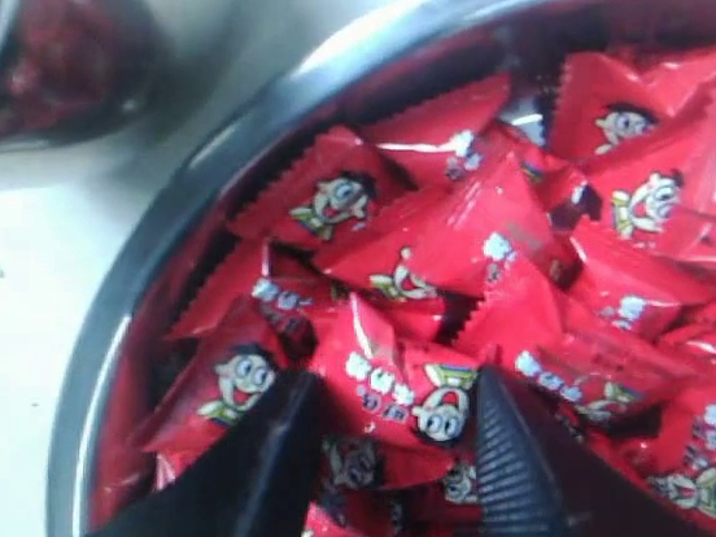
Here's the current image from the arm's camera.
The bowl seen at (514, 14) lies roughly 7.3 centimetres from the fingertips.
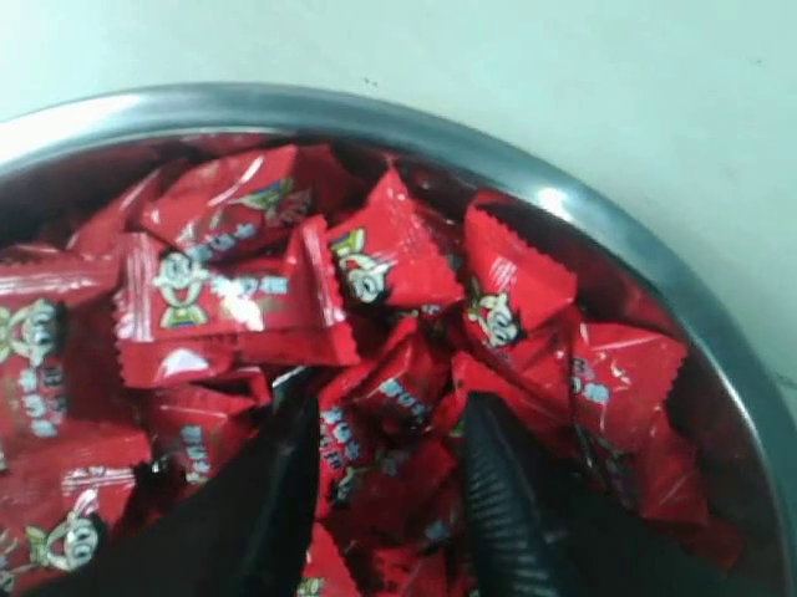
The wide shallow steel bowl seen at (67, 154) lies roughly 7.8 centimetres from the fingertips.
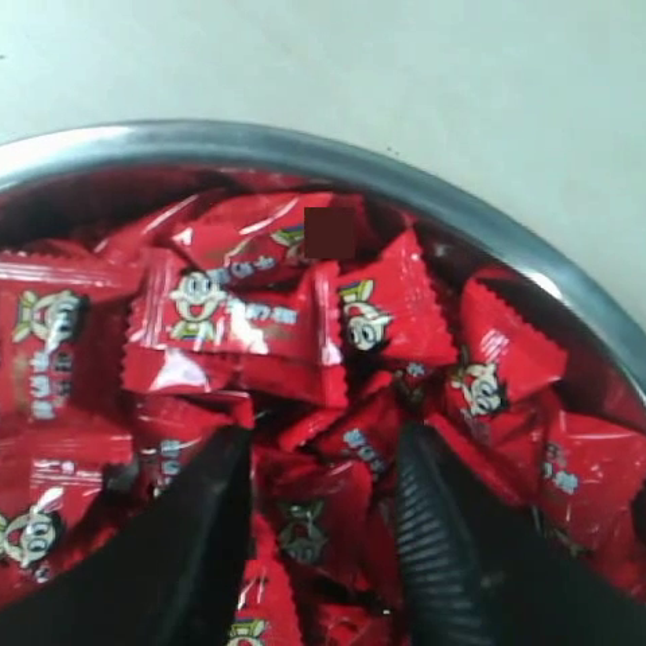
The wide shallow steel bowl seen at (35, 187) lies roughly 7.8 centimetres from the fingertips.
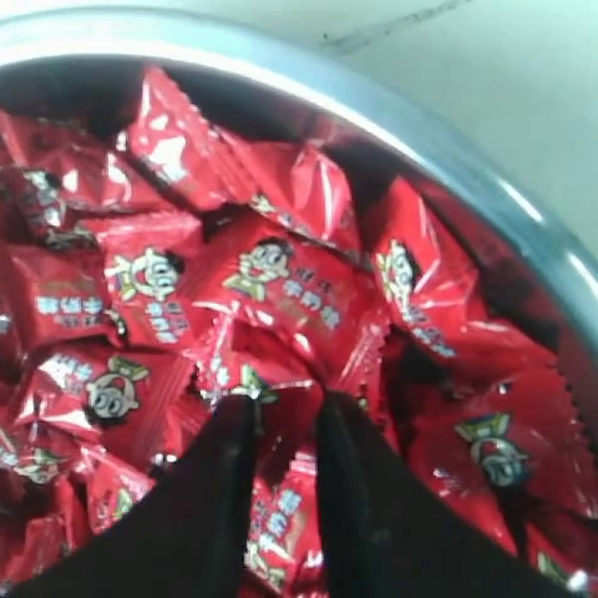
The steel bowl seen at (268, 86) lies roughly 6.6 centimetres from the fingertips.
